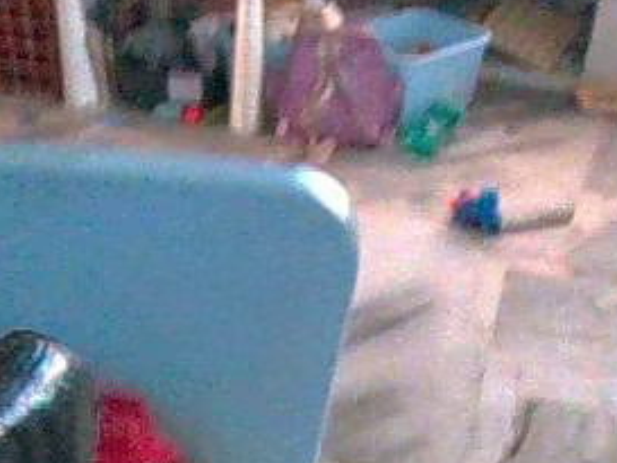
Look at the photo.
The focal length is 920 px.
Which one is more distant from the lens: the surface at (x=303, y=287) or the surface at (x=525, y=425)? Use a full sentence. Given the surface at (x=303, y=287) and the surface at (x=525, y=425), the farther one from the lens is the surface at (x=525, y=425).
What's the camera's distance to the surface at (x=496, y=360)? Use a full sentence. The surface at (x=496, y=360) has a depth from the camera of 48.7 in.
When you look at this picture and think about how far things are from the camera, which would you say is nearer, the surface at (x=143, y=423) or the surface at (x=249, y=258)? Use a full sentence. Of the surface at (x=249, y=258) and the surface at (x=143, y=423), the one nearer the lens is the surface at (x=143, y=423).
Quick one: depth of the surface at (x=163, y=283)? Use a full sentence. The range from the camera to the surface at (x=163, y=283) is 14.6 in.
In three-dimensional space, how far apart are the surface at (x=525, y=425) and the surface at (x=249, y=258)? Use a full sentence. The distance of the surface at (x=525, y=425) from the surface at (x=249, y=258) is about 33.5 in.
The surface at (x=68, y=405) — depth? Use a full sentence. The surface at (x=68, y=405) is at a depth of 3.7 in.
